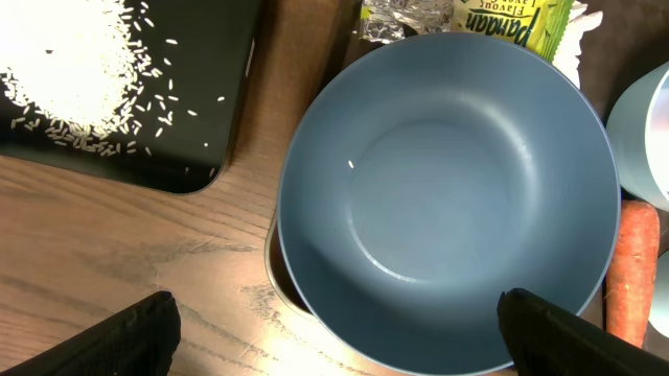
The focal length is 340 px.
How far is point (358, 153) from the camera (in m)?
0.237
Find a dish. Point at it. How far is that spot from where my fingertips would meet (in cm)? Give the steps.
Where the fingertips would meet: at (333, 308), depth: about 9.5 cm
Dish: at (450, 198), depth: about 24.3 cm
Ahead = object depth - fingertip depth = 24.3 - 9.5 = 14.8 cm
Right of the fingertips: about 8.2 cm
Down from the fingertips: about -2.6 cm
Straight-line distance = sqrt(ahead^2 + right^2 + down^2) = sqrt(14.8^2 + 8.2^2 + (-2.6)^2) = 17.1 cm
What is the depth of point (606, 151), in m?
0.198
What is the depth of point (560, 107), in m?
0.205
